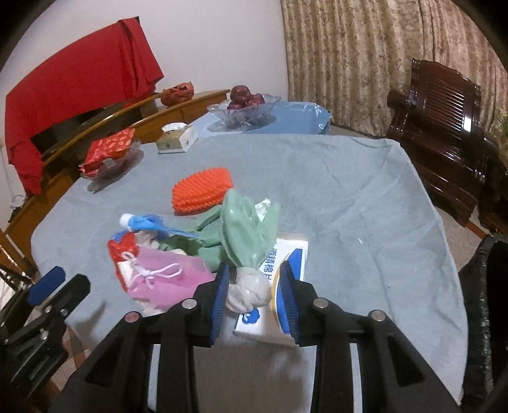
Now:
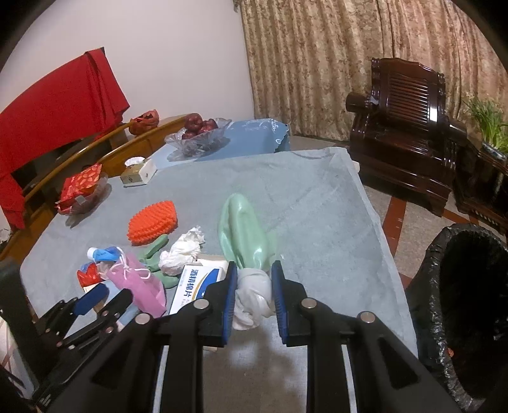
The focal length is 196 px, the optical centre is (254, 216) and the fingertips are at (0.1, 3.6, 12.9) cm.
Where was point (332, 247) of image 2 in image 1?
[400, 237]
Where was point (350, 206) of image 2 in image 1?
[412, 199]
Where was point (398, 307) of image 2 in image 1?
[458, 299]
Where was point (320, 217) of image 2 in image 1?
[385, 206]
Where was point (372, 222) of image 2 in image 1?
[435, 217]
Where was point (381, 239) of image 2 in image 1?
[444, 235]
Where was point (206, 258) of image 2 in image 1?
[279, 236]
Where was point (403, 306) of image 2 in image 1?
[461, 299]
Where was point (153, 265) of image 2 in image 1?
[207, 239]
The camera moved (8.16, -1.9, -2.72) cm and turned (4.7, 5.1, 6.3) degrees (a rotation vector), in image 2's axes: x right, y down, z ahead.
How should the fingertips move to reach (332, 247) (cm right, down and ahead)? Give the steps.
Same point in image 1: (400, 237)
Lens distortion: too large to triangulate
Estimated depth ≈ 26.8 cm
Right of the camera ≈ 11.5 cm
Down from the camera ≈ 4.5 cm
From the fingertips = (right, down, depth) - fingertips = (11.5, 4.5, 26.8) - (0.1, 3.6, 12.9) = (11.4, 0.9, 13.9) cm
Is that point where the fingertips would close? no
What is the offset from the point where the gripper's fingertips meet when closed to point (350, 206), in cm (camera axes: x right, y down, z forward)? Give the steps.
Same point in image 1: (412, 199)
Lens distortion: too large to triangulate
Estimated depth ≈ 31.1 cm
Right of the camera ≈ 16.7 cm
Down from the camera ≈ -1.8 cm
From the fingertips = (right, down, depth) - fingertips = (16.7, -1.8, 31.1) - (0.1, 3.6, 12.9) = (16.6, -5.4, 18.2) cm
Is that point where the fingertips would close? no
